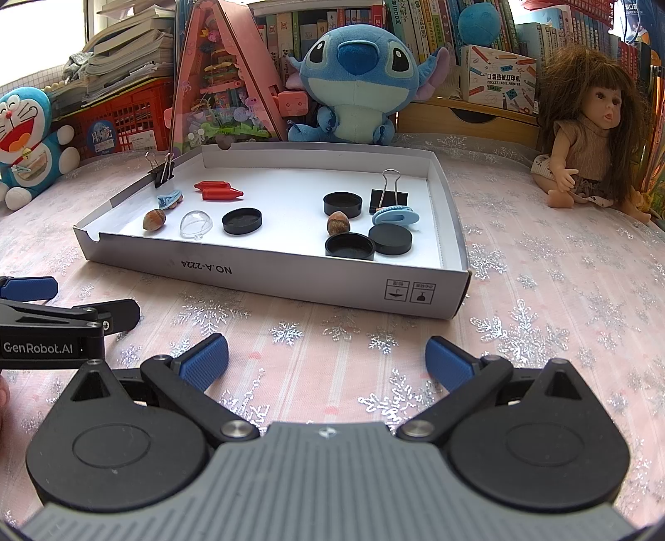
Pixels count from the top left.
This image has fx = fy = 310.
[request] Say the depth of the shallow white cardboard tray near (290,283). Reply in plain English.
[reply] Around 6.9 inches.
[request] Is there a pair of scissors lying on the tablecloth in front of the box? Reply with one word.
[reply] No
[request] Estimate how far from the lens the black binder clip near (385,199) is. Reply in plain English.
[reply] About 10.5 inches.
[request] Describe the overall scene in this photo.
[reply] A shallow box holding small items such as round black caps, nuts and clips sits on a pale pink tablecloth with silvery snowflakes. Plush toys, a long-haired doll and rows of books are behind and around it. Gripper jaws with blue pads reach in from the bottom, and part of another gripper is at the left.
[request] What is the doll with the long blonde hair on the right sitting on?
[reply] Its hair is brown; it sits on the tablecloth.
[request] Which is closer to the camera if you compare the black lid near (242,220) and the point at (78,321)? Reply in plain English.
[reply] It's the point at (78,321).
